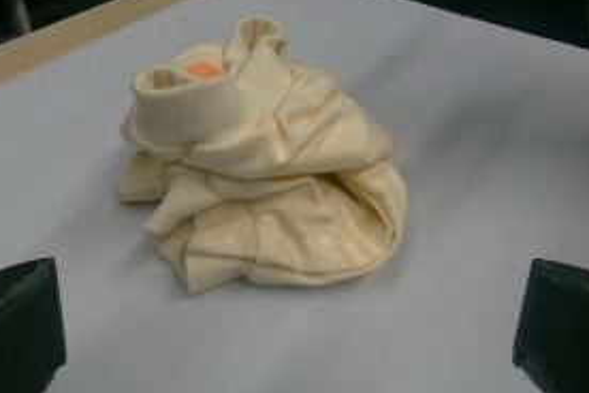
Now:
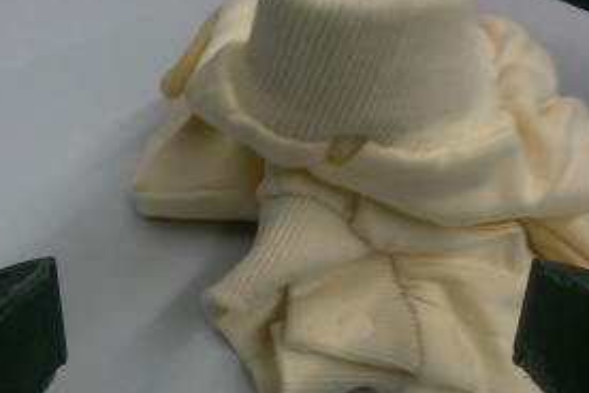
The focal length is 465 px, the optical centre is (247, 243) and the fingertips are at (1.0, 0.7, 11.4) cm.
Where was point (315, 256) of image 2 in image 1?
[191, 202]
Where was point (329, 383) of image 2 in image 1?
[213, 269]
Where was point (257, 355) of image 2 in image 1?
[179, 263]
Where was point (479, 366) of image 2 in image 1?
[296, 255]
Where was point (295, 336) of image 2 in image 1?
[191, 246]
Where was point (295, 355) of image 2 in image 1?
[194, 257]
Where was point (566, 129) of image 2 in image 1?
[319, 124]
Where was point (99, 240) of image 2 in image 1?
[98, 218]
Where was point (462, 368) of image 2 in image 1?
[283, 255]
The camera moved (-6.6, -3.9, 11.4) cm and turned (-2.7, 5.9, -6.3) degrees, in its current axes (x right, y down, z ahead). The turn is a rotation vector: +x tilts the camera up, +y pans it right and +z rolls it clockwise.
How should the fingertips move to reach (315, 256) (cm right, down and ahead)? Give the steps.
In image 1: (191, 202)
Lens distortion: small
Corrected for the turn = (191, 202) rotated by (2.7, -5.9, 6.3) degrees = (147, 170)
Parallax in x = 147 - 315 = -168 px
Pixels from centre = 147 - 247 = -100 px
Depth = (focal length * move right - pixels from centre * move ahead) / parallax = (465 * (-6.6) - (-100) * 11.4) / (-168) = (-3069 - (-1140)) / (-168) = -1929 / (-168) = 11.5 cm
Right of the camera = (x - centre x) * depth / focal length = (315 - 247) * 11.5 / 465 = 1.7 cm
Down from the camera = (y - centre y) * depth / focal length = (256 - 243) * 11.5 / 465 = 0.3 cm
Offset = (right, down, depth) - fingertips = (1.7, 0.3, 11.5) - (1.0, 0.7, 11.4) = (0.7, -0.4, 0.1) cm
Would closing now pinch that exact spot? yes
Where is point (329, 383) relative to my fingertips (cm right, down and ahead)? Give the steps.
In image 1: (213, 269)
Lens distortion: small
Corrected for the turn = (213, 269) rotated by (2.7, -5.9, 6.3) degrees = (163, 241)
Parallax in x = 163 - 329 = -166 px
Pixels from centre = 163 - 247 = -84 px
Depth = (focal length * move right - pixels from centre * move ahead) / parallax = (465 * (-6.6) - (-84) * 11.4) / (-166) = (-3069 - (-957.6)) / (-166) = -2111.4 / (-166) = 12.7 cm
Right of the camera = (x - centre x) * depth / focal length = (329 - 247) * 12.7 / 465 = 2.2 cm
Down from the camera = (y - centre y) * depth / focal length = (383 - 243) * 12.7 / 465 = 3.8 cm
Offset = (right, down, depth) - fingertips = (2.2, 3.8, 12.7) - (1.0, 0.7, 11.4) = (1.2, 3.1, 1.3) cm
Would closing now pinch that exact spot? no
